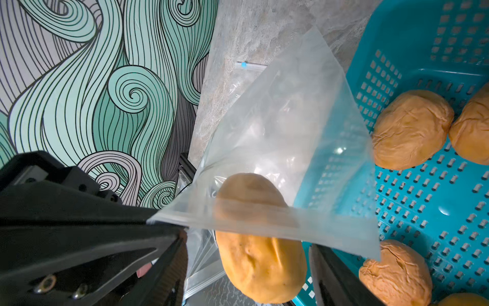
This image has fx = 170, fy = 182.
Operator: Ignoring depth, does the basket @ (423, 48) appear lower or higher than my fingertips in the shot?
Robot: higher
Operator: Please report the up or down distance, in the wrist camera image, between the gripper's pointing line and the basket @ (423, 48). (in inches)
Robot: 3.9 up
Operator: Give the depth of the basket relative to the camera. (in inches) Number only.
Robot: 7.9
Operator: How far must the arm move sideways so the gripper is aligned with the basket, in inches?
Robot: 8.0 to the right
